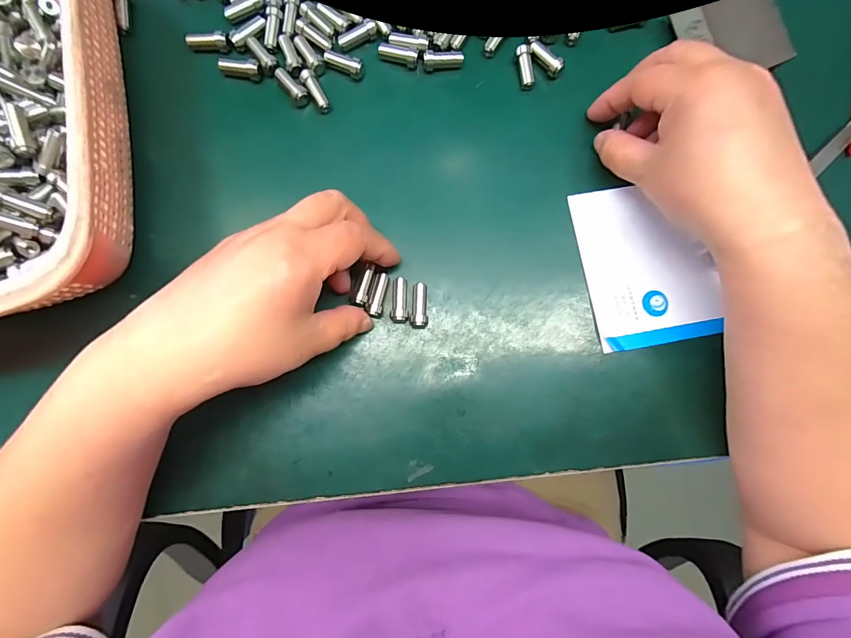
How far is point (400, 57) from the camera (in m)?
0.27
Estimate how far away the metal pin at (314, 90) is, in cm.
26.8
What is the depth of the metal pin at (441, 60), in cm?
27.4
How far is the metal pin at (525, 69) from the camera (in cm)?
27.7
